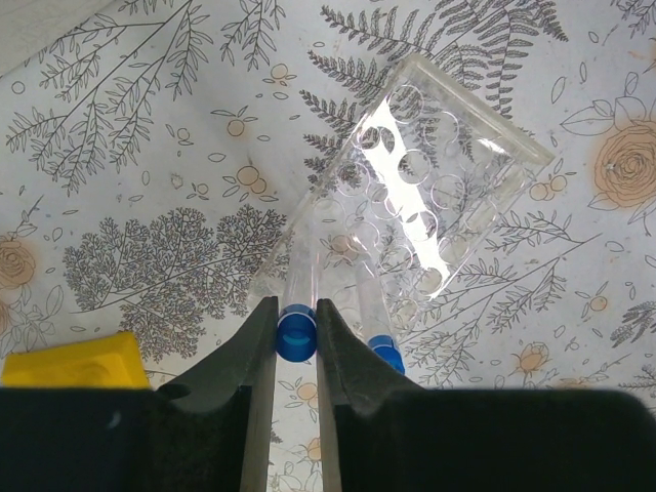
point x=80, y=223 observed depth (millimetres) ... 227
closer one (point x=484, y=350, point x=346, y=160) ... point x=346, y=160
point x=53, y=103 to point x=484, y=350 straight line (millimetres) ... 265
camera-to-point x=262, y=278 distance (millimetres) ... 240
depth at point x=341, y=140 (millimetres) ... 220
lens-to-point x=53, y=103 distance (millimetres) ... 208
